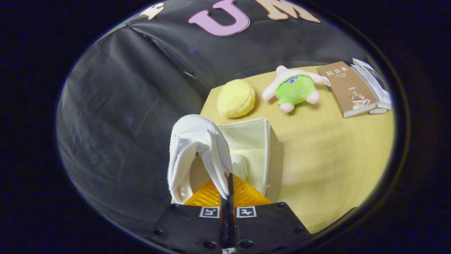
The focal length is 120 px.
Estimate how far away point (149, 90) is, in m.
0.574
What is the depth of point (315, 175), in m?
0.213
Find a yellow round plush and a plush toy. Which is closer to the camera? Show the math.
Yellow round plush: at (237, 94), depth ≈ 39.2 cm
Plush toy: at (291, 87), depth ≈ 27.5 cm
Compare the depths: 27.5 < 39.2
Closer to the camera: plush toy
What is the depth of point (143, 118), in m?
0.571
